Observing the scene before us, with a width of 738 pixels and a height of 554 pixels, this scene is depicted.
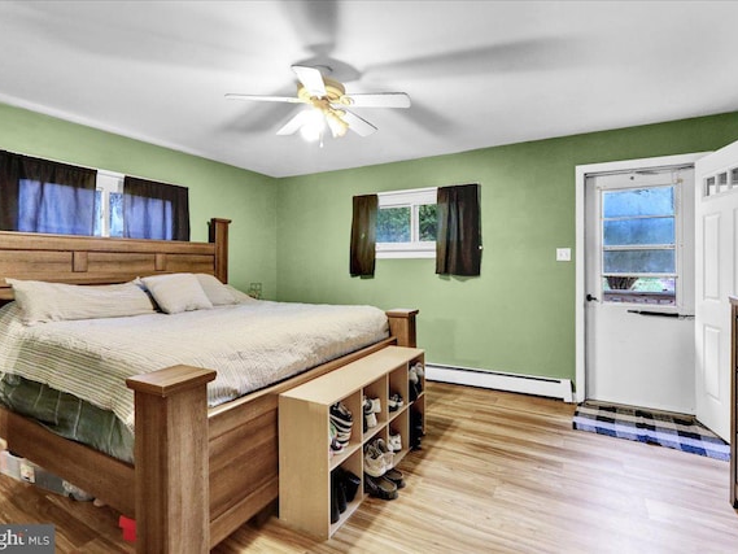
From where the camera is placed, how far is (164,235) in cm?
388

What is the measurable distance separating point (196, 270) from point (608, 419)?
12.8 feet

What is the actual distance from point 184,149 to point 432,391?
3404 millimetres

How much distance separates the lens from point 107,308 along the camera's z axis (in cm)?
280

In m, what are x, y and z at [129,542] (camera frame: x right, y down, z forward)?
(-1.02, 1.13, 1.72)

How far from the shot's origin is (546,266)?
3582mm

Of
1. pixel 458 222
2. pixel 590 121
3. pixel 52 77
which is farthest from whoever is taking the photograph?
pixel 458 222

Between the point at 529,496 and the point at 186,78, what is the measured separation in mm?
3130

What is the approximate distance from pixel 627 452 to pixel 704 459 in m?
0.42

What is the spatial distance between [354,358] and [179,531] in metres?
1.36

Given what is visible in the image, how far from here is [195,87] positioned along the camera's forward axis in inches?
105

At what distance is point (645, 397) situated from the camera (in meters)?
3.22

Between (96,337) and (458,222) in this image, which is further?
(458,222)

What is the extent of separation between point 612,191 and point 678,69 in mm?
1187

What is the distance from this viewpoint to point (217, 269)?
423 cm

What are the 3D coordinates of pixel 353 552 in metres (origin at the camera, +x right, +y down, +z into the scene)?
(-0.06, 1.14, 1.65)

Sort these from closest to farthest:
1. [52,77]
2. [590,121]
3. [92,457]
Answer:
[92,457]
[52,77]
[590,121]

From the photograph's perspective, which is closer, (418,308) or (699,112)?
(699,112)

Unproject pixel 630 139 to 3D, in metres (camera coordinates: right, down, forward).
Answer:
(2.18, -1.14, 3.24)

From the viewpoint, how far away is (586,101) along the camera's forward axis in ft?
9.12

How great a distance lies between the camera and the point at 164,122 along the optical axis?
329 centimetres

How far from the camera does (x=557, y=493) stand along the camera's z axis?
2035mm

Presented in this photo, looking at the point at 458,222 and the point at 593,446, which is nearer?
the point at 593,446
